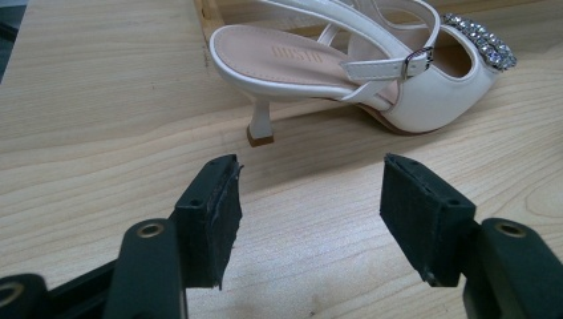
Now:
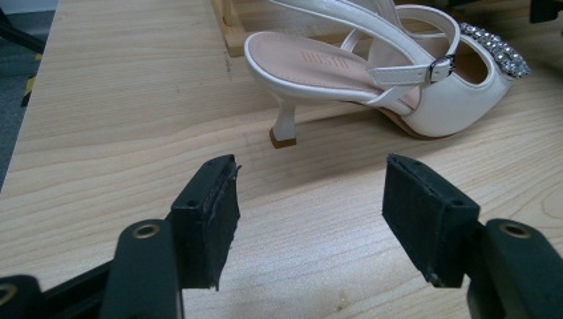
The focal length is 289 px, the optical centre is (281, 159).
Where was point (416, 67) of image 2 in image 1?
[391, 61]
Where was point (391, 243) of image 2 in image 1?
[368, 245]
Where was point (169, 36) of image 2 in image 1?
[146, 30]
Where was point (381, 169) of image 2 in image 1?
[361, 167]
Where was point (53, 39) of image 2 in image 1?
[23, 34]
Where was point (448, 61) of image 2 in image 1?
[424, 54]
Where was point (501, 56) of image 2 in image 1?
[485, 48]
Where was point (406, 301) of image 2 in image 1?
[382, 304]
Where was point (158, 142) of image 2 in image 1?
[130, 142]
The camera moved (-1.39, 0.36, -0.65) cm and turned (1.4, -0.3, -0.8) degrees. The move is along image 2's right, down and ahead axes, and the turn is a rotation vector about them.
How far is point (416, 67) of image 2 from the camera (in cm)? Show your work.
Match in image 1: (391, 61)
Lens distortion: small
Without the rotation = (391, 61) rotated by (-1.4, 0.3, 0.8) degrees = (393, 70)
Shift in x = 393 − 416 = -23 px
Pixels from centre = 393 − 281 = 112 px
Depth = (focal length × move right − pixels from centre × move ahead) ÷ shift = (289 × (-1.39) − 112 × (-0.65)) ÷ (-23) = (-401.71 − (-72.8)) ÷ (-23) = -328.91 ÷ (-23) = 14.3 cm
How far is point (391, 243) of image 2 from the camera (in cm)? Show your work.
Match in image 1: (368, 245)
Lens distortion: small
Without the rotation = (368, 245) rotated by (-1.4, 0.3, 0.8) degrees = (369, 254)
Shift in x = 369 − 391 = -22 px
Pixels from centre = 369 − 281 = 88 px
Depth = (focal length × move right − pixels from centre × move ahead) ÷ shift = (289 × (-1.39) − 88 × (-0.65)) ÷ (-22) = (-401.71 − (-57.2)) ÷ (-22) = -344.51 ÷ (-22) = 15.7 cm
